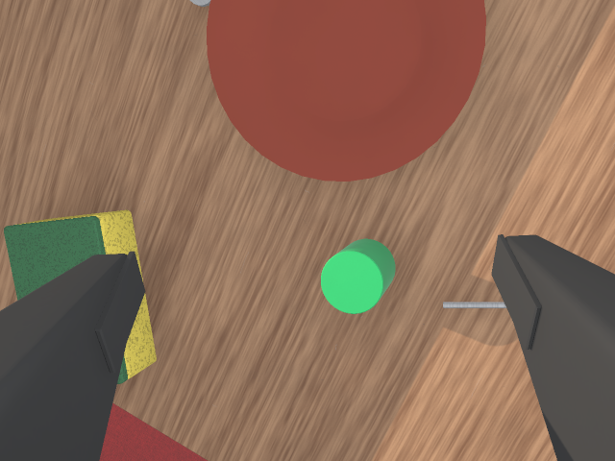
[INFO] depth at the plate at <344, 78>: 34 centimeters
[INFO] the cylinder at <357, 276> depth estimate: 31 centimeters
[INFO] true distance the plate at <344, 78> to the cylinder at <357, 276>: 12 centimeters
[INFO] the spot at pixel <455, 156> distance from lens: 33 centimeters
[INFO] the spot at pixel <572, 48> range from camera: 30 centimeters
[INFO] the spot at pixel <518, 445> distance to camera: 34 centimeters
[INFO] dist the spot at pixel <518, 445> to the spot at pixel <495, 293>: 10 centimeters
[INFO] the spot at pixel <367, 139> depth estimate: 33 centimeters
